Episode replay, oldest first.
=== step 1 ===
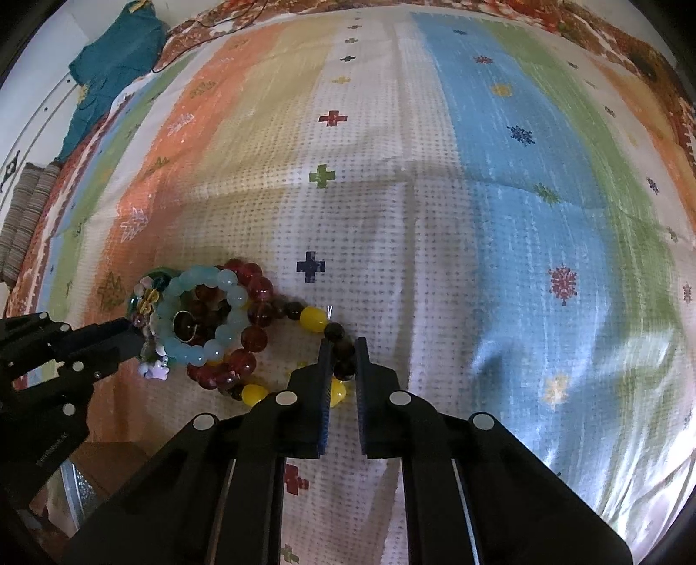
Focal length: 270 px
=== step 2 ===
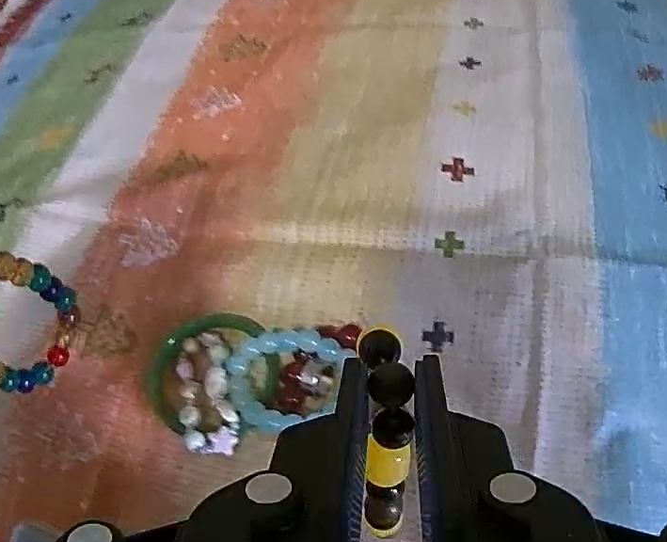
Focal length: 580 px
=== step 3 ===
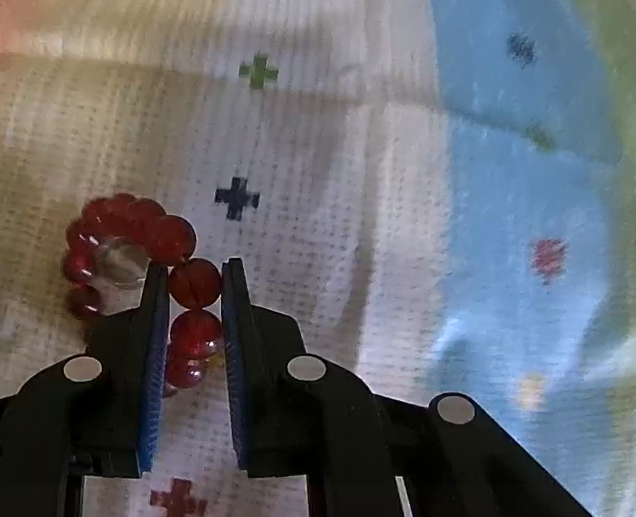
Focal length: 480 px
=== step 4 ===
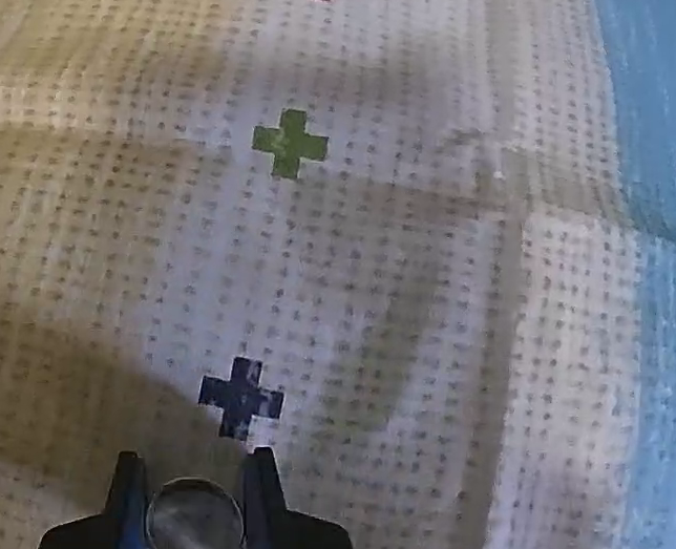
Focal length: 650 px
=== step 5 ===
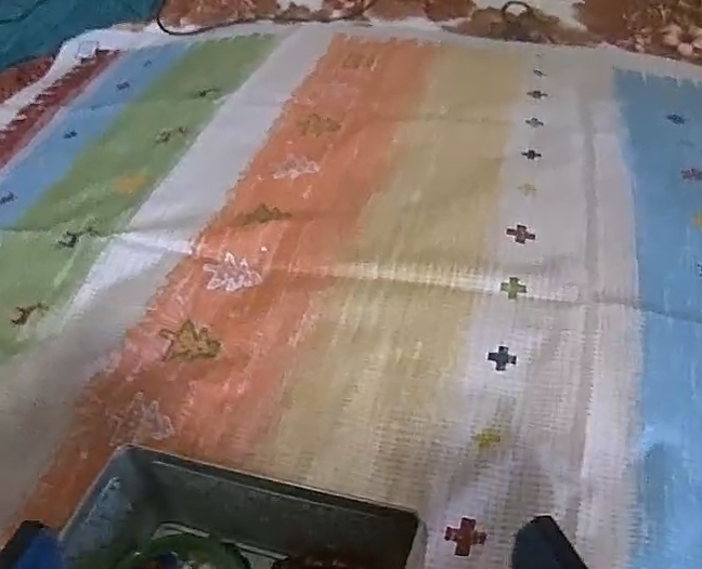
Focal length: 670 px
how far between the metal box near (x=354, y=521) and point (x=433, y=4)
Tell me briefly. About 72.9 cm apart.
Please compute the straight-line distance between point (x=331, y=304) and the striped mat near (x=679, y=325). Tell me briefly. About 22.4 cm, straight-line.
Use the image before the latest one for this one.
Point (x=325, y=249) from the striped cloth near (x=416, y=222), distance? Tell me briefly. They're about 2.1 cm apart.
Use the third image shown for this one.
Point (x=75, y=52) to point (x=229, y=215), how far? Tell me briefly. About 10.2 cm, straight-line.
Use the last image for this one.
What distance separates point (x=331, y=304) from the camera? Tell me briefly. About 42.7 cm.
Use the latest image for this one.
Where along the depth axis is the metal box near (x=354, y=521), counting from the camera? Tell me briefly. I'd estimate 25.6 cm.
